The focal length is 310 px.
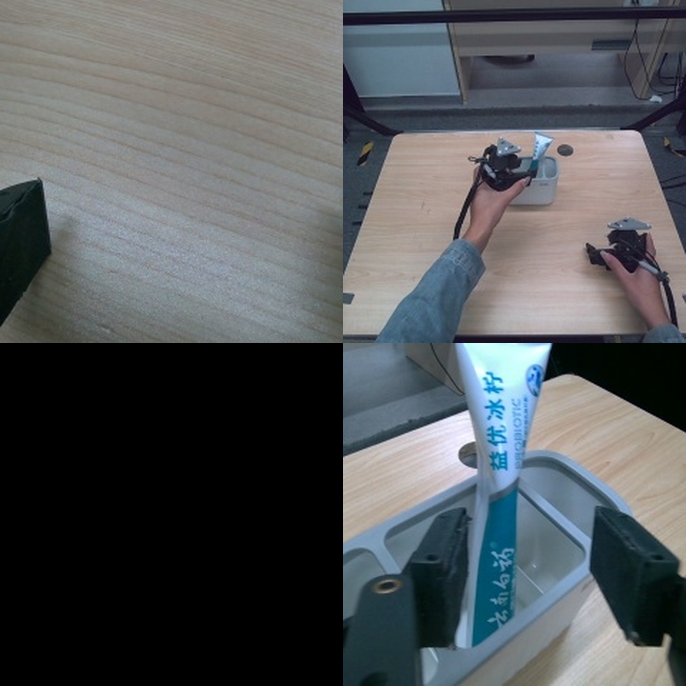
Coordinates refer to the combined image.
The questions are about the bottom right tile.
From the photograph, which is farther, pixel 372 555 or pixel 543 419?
pixel 543 419

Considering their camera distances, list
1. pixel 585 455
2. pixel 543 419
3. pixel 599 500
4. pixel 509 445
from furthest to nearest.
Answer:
pixel 543 419 > pixel 585 455 > pixel 599 500 > pixel 509 445

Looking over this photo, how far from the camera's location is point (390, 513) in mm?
286

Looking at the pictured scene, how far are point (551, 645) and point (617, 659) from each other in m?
0.048

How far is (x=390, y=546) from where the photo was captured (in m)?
0.140

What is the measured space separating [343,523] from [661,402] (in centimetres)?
103.6

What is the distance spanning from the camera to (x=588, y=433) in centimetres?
39.9

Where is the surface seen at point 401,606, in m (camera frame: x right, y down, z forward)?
(-0.023, 0.018, 0.061)

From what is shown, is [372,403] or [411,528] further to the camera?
[372,403]

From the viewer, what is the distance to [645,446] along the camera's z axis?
0.391 metres

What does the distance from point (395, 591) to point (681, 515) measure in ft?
1.048

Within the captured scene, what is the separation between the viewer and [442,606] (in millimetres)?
72

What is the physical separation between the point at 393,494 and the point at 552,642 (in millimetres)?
202

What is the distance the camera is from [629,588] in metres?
0.077

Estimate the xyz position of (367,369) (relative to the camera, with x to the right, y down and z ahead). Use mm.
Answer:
(-817, -808, 1676)

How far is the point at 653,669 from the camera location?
0.719 feet

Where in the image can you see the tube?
(500,486)

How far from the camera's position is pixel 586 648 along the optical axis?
225 millimetres
